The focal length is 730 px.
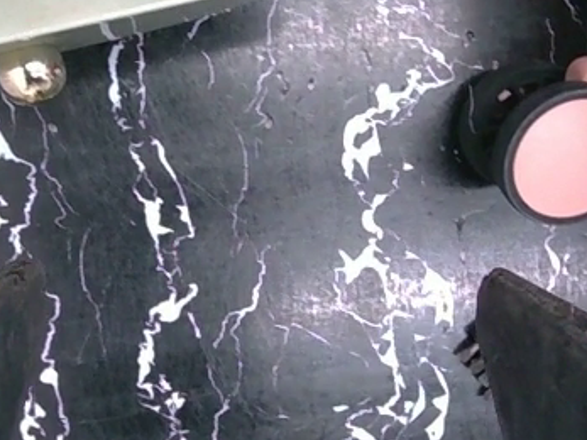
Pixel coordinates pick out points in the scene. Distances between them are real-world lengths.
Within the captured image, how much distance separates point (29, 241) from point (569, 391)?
240 millimetres

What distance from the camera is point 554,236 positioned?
1.075 ft

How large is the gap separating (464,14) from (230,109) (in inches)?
4.22

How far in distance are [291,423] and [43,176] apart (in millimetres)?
149

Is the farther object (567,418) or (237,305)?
(237,305)

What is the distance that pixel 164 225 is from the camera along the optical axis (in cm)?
30.2

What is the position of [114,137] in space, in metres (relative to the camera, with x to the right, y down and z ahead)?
(-0.073, -0.034, 0.295)

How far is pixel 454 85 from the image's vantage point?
313mm

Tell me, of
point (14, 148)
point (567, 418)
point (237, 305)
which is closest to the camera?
point (567, 418)

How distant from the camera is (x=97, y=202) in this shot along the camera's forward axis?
0.975 ft

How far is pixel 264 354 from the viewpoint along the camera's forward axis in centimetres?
31.5

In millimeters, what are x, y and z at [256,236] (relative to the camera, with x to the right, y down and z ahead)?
(-16, 7, 309)

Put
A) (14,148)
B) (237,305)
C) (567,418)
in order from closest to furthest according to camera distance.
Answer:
1. (567,418)
2. (14,148)
3. (237,305)

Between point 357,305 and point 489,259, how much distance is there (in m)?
0.062

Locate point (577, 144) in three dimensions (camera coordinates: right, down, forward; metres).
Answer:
(0.102, -0.027, 0.266)

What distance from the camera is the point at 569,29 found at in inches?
12.49

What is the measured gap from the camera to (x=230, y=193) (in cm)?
30.5

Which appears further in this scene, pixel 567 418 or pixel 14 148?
pixel 14 148

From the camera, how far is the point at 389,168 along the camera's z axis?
31.3cm

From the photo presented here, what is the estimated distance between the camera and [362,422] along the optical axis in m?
0.325

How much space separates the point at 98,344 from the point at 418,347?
13.7 cm

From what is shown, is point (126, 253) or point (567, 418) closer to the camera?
point (567, 418)

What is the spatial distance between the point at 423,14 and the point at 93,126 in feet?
0.476
